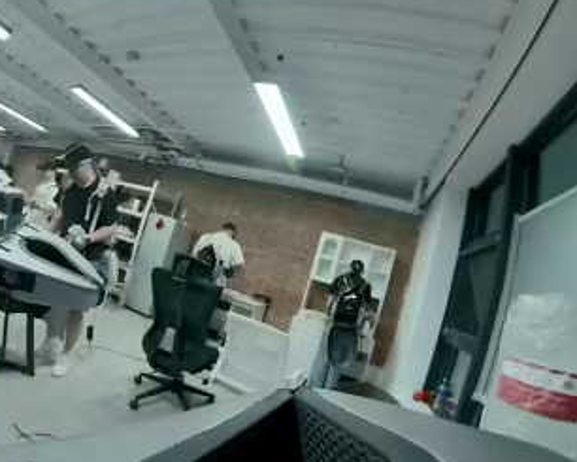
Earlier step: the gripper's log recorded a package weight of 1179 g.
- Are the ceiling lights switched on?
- Yes, the long ceiling lights are glowing.
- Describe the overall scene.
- This is a tilted view of an indoor workspace with a white ceiling and long lights. Several people are standing around the room, with a black office chair near the middle and white shelves at the back. Dark-framed windows run along the right side.
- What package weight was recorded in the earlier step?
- 1179 g
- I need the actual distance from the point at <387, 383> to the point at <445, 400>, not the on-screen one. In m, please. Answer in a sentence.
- It's about 1.01 metres.
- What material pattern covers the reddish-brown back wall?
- Brick
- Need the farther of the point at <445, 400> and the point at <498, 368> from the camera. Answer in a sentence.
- The point at <445, 400> is farther.
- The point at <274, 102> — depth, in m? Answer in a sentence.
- Its depth is about 2.32 metres.
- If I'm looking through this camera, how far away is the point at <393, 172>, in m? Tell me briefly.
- About 3.63 metres from the camera.
